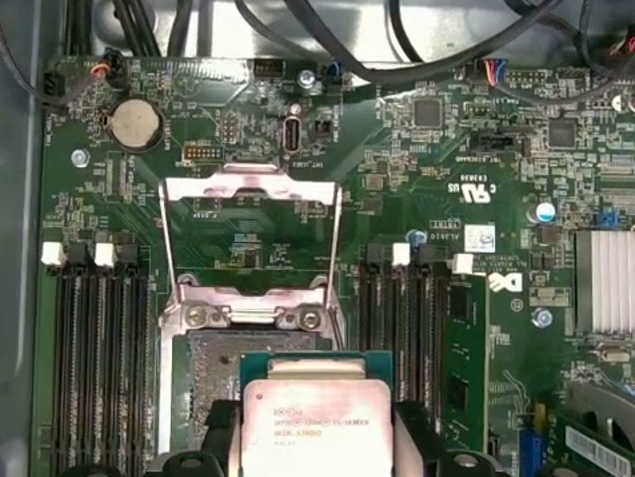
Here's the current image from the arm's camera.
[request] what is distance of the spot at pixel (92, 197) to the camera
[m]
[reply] Estimated at 0.215m.
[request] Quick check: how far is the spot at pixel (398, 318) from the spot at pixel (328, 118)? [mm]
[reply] I get 88mm.
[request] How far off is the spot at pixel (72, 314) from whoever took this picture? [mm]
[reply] That's 211mm.
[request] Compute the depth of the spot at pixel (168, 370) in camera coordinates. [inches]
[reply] Somewhere near 8.4in.
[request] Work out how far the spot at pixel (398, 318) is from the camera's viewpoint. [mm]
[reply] Estimated at 221mm.
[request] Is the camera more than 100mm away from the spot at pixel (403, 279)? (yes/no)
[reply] yes
